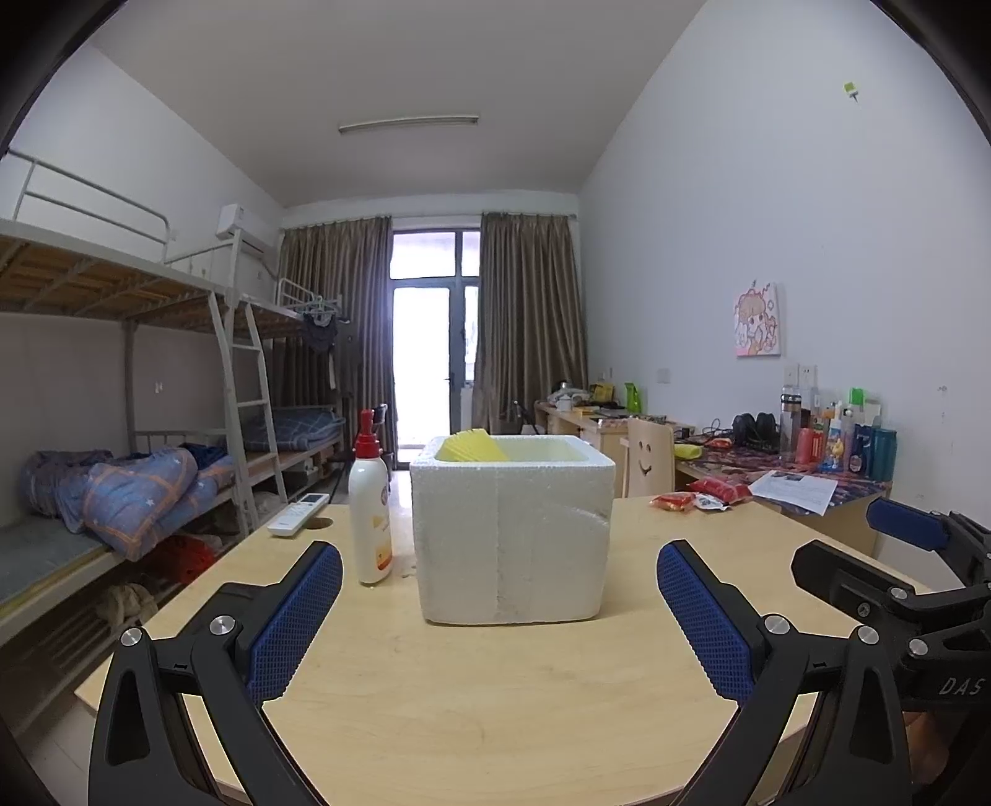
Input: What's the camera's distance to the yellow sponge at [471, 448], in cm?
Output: The yellow sponge at [471, 448] sits about 42.1 cm away.
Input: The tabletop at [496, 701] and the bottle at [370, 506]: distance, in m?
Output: Around 0.246 m.
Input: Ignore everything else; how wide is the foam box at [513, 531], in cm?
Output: Probably around 17.5 cm.
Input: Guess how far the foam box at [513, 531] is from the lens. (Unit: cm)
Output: Around 32.1 cm.
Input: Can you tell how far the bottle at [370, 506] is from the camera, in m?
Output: Roughly 0.399 m from the viewpoint.
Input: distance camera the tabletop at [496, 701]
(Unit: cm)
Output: I'd say 23.7 cm.
